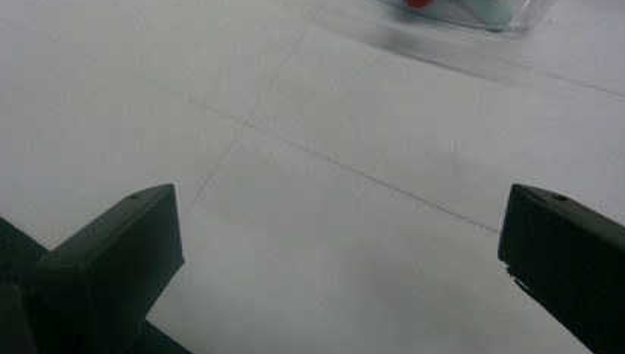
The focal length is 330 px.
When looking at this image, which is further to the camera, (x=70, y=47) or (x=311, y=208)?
(x=70, y=47)

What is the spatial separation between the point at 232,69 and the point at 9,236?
155 mm

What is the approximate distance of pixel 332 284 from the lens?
0.15 meters

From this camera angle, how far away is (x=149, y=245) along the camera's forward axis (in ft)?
0.25

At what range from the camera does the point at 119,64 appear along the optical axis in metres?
0.21

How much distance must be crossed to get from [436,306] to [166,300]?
4.88 inches

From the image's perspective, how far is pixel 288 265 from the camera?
6.12 inches

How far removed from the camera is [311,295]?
14.9 centimetres

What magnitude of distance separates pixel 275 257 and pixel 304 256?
14mm

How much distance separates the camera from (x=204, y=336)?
0.489ft

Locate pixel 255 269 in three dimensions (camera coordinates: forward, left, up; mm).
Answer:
(156, 27, -44)

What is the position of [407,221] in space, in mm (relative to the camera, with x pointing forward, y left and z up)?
(156, -45, -21)

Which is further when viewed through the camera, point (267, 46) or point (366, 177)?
point (267, 46)

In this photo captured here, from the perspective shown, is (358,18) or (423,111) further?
(358,18)

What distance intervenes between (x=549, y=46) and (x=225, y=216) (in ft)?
0.65

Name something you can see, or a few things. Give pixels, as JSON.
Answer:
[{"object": "clear tray", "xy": [472, 12]}]

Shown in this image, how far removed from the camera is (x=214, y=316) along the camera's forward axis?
0.15 meters

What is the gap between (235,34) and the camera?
210mm
